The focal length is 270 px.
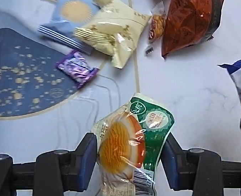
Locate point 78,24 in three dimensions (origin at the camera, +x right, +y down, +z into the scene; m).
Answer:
(-0.045, -0.078, 0.275)

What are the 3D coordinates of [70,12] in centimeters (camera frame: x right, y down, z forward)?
(-5.6, -9.3, 27.9)

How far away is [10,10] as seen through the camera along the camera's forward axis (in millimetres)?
285

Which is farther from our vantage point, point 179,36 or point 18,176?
point 179,36

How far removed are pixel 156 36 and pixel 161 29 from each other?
0.010m

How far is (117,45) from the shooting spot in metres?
0.264

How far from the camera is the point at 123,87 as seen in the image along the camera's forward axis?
0.284 m

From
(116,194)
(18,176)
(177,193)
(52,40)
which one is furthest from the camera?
(52,40)

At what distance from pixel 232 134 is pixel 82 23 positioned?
0.699 ft

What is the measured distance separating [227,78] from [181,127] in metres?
0.094

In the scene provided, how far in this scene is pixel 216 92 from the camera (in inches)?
12.08

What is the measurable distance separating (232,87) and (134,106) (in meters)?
0.214

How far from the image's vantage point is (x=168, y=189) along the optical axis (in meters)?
0.258

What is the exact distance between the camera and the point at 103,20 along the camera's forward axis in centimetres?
25.5

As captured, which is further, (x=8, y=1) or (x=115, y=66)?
(x=8, y=1)

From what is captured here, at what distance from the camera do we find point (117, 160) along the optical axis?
137 millimetres

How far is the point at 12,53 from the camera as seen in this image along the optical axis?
10.62 inches

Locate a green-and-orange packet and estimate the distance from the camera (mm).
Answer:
(131, 144), 137 mm
